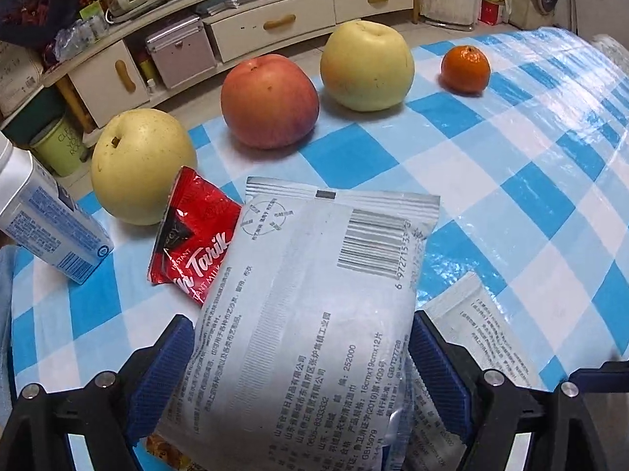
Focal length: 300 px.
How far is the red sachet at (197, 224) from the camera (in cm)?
16.7
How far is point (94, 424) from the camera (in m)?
0.048
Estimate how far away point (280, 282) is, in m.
0.110
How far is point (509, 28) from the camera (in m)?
1.325
